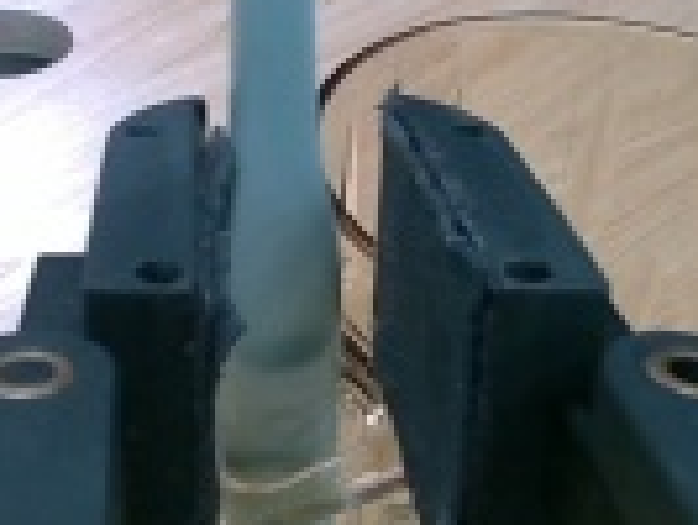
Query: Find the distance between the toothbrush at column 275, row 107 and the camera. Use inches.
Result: It's about 4 inches away.
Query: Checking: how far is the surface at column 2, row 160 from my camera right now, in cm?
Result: It's roughly 31 centimeters from the lens.
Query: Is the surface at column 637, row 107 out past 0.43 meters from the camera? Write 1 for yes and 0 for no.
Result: 0
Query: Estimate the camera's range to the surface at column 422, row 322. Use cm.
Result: The surface at column 422, row 322 sits about 9 centimeters away.
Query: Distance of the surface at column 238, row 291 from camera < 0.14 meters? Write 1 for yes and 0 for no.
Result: 1
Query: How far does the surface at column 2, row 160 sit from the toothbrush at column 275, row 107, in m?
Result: Roughly 0.24 meters in a straight line.
